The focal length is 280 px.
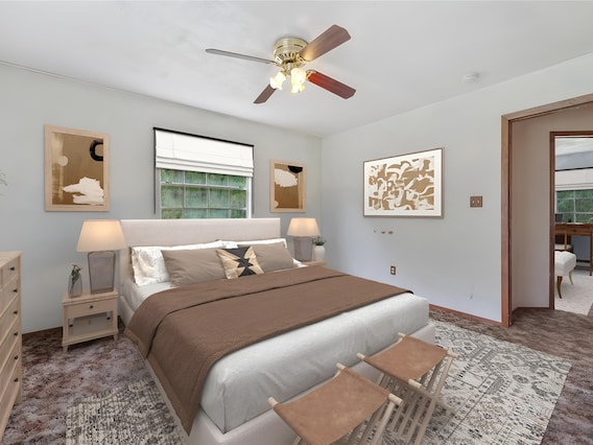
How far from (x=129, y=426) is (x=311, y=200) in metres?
3.96

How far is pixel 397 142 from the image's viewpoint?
3.99 meters

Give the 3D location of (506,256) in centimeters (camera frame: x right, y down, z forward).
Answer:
(229, 37, 300)

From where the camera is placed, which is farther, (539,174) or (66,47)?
(539,174)

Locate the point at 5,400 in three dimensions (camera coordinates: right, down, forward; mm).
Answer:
(-1643, 1007, 1588)

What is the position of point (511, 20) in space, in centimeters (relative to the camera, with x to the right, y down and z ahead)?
(158, -148, 203)

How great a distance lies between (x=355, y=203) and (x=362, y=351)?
307 centimetres

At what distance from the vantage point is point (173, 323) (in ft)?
5.76

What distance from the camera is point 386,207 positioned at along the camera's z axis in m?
4.12

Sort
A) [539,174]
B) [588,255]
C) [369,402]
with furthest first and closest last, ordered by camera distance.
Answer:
1. [588,255]
2. [539,174]
3. [369,402]

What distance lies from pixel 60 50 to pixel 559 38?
4.17 meters

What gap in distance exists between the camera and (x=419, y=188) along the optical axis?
3.74m

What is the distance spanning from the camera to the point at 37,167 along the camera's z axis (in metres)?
2.79

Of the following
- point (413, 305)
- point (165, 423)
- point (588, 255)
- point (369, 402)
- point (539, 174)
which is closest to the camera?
point (369, 402)

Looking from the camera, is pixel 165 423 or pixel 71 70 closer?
pixel 165 423

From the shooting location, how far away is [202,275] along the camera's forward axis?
8.84ft

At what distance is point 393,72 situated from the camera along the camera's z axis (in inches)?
109

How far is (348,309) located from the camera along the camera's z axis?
77.7 inches

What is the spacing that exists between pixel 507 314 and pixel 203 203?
391cm

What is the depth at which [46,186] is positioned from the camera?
2.81 m

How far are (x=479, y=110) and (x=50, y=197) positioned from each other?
4707 millimetres

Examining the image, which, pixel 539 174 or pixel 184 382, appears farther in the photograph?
pixel 539 174

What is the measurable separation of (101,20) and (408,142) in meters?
3.51
